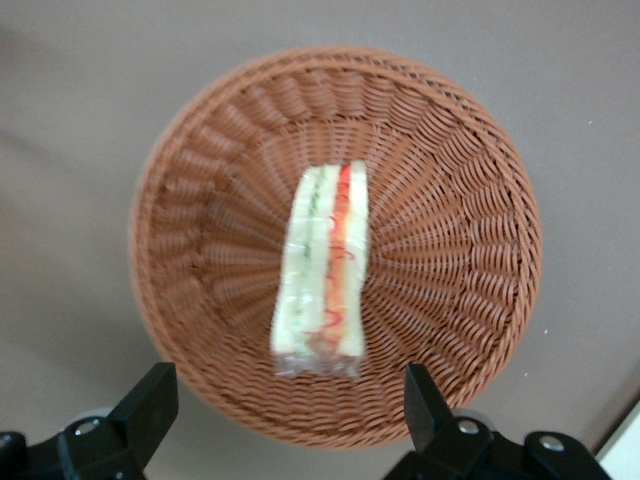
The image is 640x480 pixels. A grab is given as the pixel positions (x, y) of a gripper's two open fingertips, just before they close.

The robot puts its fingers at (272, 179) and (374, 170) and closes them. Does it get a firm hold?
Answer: No

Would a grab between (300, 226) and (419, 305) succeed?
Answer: No

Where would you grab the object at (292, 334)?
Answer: [[266, 263], [383, 270]]

